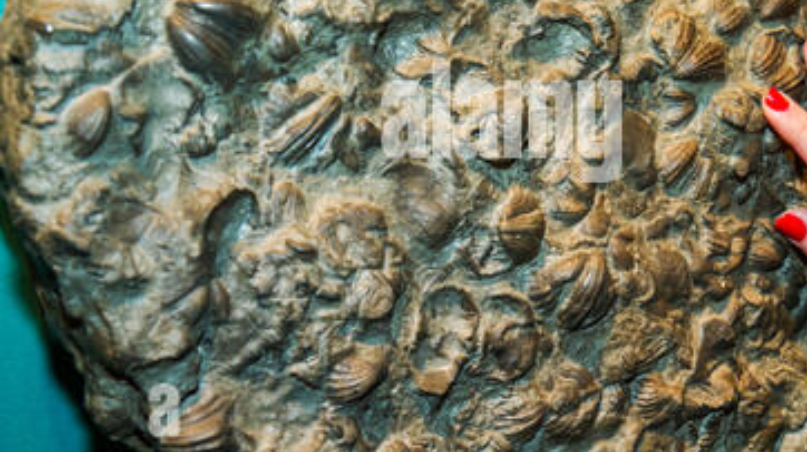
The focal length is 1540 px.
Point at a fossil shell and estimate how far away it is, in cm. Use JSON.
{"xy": [444, 339], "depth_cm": 68.1}
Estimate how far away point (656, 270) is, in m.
0.713
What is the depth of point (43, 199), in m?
0.642
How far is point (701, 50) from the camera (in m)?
0.722
